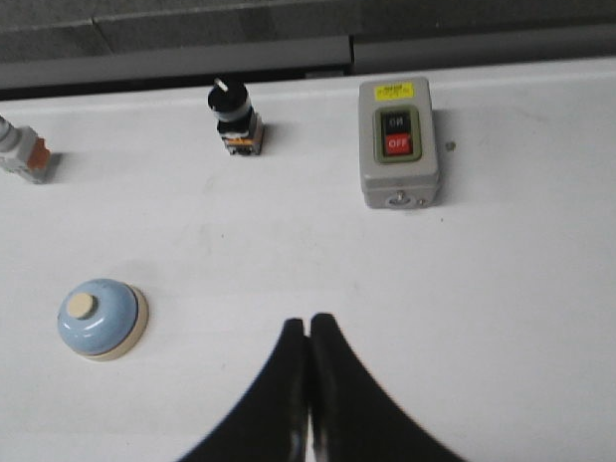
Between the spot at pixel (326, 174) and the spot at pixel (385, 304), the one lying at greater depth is the spot at pixel (326, 174).
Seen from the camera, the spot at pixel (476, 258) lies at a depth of 37 cm.
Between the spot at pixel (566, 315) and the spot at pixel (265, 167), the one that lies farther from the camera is the spot at pixel (265, 167).
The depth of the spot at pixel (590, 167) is 39 cm.
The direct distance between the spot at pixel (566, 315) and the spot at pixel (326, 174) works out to 21 cm.
